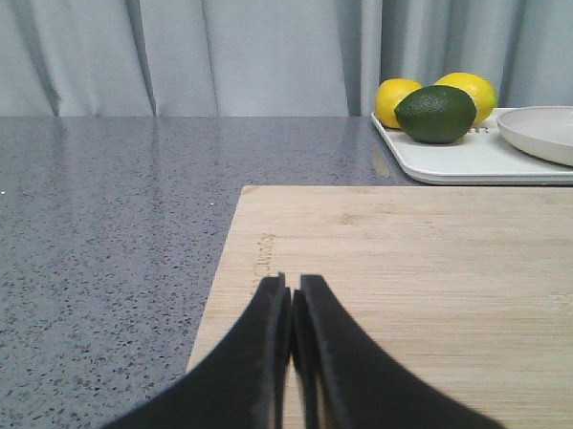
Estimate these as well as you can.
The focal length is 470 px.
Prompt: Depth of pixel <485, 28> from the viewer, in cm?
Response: About 64.3 centimeters from the camera.

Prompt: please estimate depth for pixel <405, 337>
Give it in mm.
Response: It's 217 millimeters away.

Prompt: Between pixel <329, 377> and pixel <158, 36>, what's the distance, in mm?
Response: roughly 635 millimeters

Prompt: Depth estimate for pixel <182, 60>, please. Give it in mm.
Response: 642 millimeters or so.

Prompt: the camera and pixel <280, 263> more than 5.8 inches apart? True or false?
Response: true

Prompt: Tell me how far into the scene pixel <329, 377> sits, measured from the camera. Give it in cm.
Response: 7.4 centimeters.

